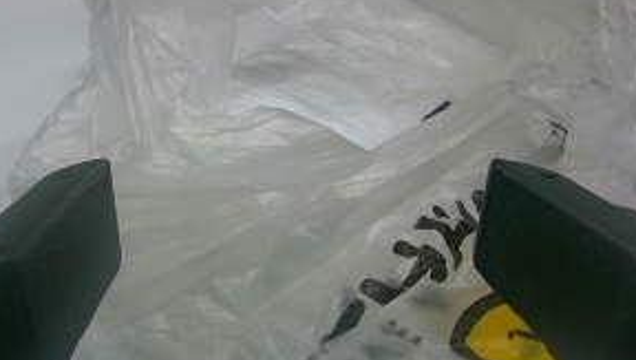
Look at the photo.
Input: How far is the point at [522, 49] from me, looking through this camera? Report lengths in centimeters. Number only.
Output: 30.3
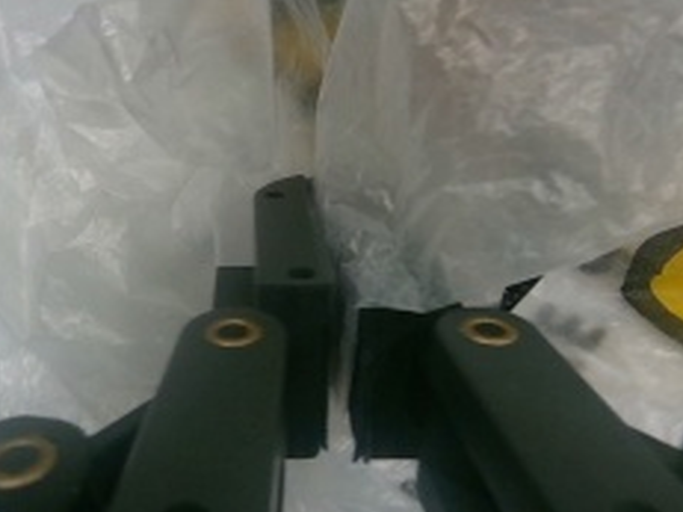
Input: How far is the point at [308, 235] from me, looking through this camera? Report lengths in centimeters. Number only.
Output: 9.3
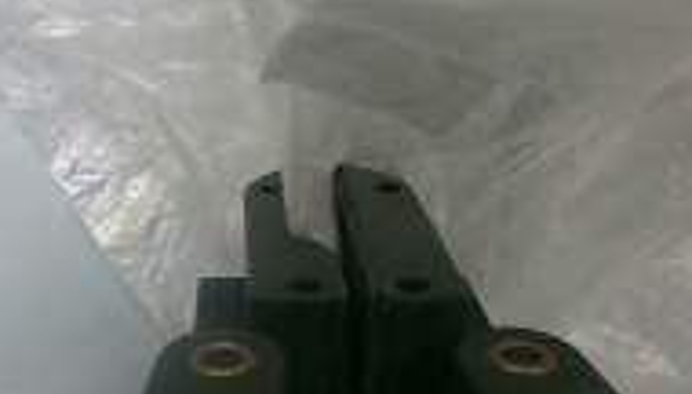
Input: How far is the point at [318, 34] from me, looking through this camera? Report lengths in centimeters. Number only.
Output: 12.1
